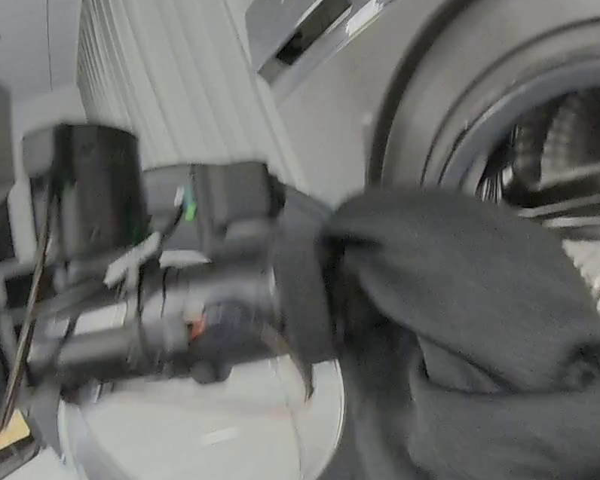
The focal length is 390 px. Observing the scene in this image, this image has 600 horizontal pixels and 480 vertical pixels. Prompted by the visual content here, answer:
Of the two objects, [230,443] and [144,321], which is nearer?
[144,321]

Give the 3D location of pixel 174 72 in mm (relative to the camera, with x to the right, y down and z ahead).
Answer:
(-559, -727, 1692)

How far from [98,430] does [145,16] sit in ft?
6.432

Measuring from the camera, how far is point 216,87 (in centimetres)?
141.5

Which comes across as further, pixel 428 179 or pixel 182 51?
pixel 182 51

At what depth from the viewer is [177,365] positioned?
0.158 m

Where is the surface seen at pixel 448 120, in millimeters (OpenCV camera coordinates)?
(110, -96, 286)

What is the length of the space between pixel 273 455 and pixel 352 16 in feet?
1.404

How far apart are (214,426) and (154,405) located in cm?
6.8

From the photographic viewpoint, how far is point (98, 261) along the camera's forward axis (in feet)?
0.503

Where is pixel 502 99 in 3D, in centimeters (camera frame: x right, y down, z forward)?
(13.0, -10.0, 23.7)

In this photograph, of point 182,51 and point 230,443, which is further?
point 182,51

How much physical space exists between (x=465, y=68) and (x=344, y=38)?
11.8 cm

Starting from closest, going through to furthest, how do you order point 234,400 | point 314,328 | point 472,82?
point 314,328 → point 472,82 → point 234,400

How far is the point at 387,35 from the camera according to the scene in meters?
0.291

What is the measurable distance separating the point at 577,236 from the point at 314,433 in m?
0.459

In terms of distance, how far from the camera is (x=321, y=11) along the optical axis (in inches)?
13.02

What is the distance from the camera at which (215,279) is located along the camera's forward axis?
163mm

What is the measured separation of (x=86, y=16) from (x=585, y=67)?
3.810 m

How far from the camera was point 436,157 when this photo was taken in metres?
0.305

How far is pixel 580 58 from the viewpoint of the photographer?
185 mm

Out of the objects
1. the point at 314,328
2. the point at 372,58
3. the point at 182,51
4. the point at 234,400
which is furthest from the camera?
the point at 182,51

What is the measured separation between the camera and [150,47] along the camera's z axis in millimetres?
1851
